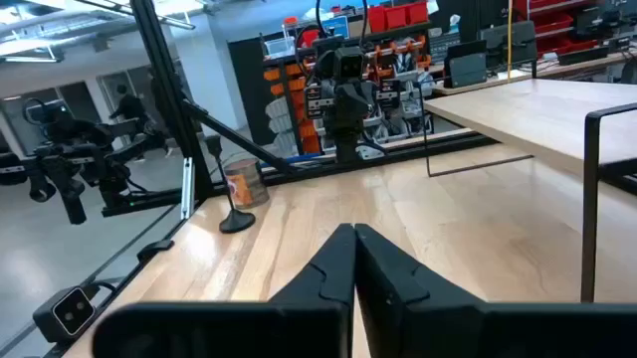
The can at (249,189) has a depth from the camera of 665 millimetres.
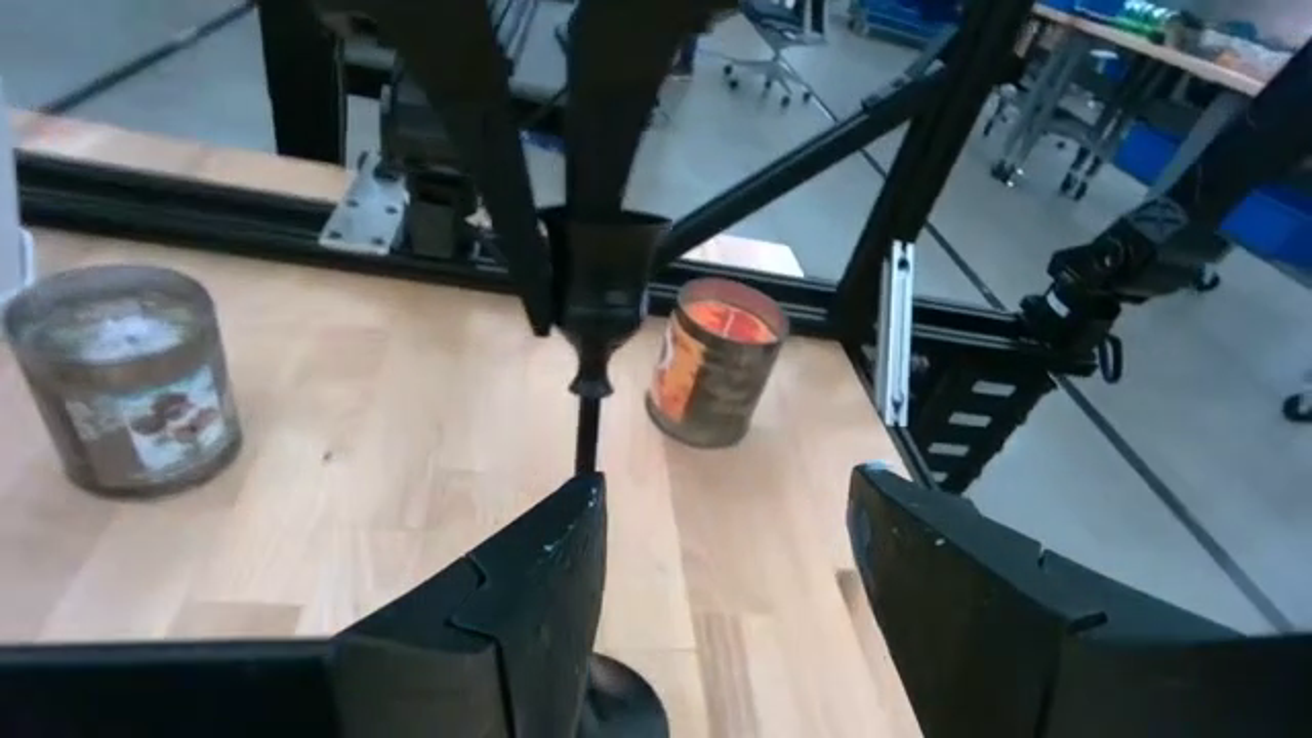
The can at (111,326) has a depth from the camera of 289 millimetres.
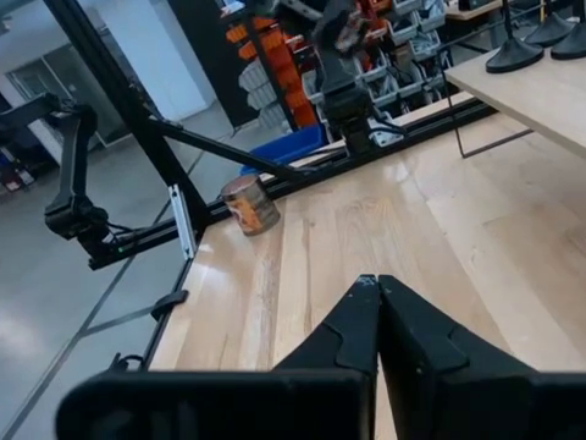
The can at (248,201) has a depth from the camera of 682 millimetres.
